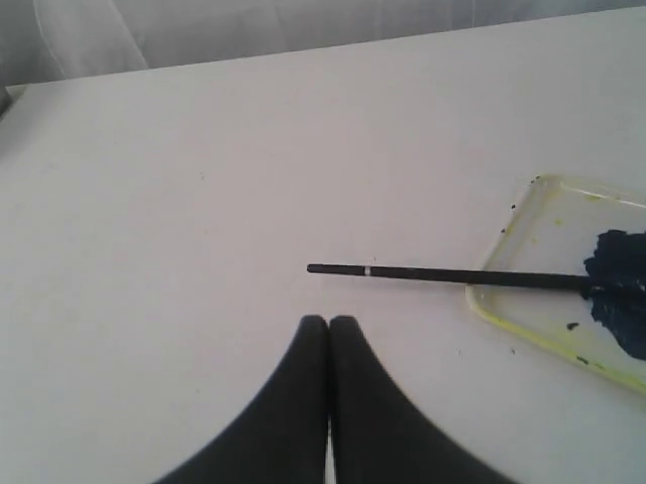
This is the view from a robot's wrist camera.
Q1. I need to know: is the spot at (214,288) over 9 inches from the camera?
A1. yes

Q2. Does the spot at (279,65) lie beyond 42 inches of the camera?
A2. no

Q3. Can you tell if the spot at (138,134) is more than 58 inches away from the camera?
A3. no

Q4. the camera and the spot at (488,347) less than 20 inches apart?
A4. yes

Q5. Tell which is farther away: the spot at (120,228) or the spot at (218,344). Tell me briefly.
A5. The spot at (120,228), by depth.

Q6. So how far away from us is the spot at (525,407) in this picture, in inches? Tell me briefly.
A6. Looks like 14.2 inches.

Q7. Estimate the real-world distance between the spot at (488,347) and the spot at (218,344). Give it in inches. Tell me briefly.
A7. Around 9.0 inches.

